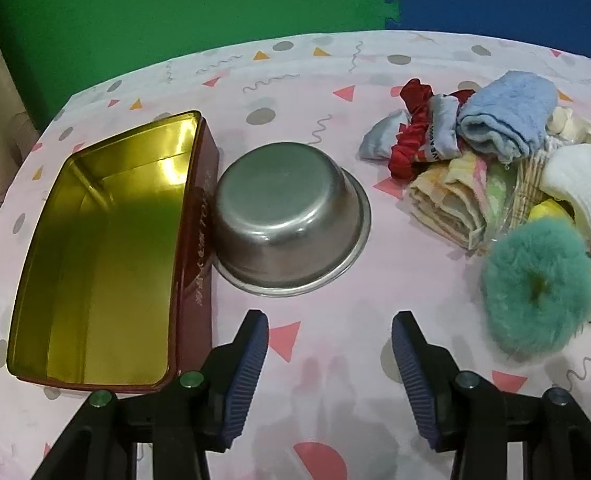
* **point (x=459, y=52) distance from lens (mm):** 352
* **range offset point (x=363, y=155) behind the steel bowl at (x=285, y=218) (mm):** 64
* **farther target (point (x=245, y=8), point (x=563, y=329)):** point (x=245, y=8)
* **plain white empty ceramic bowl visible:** No.
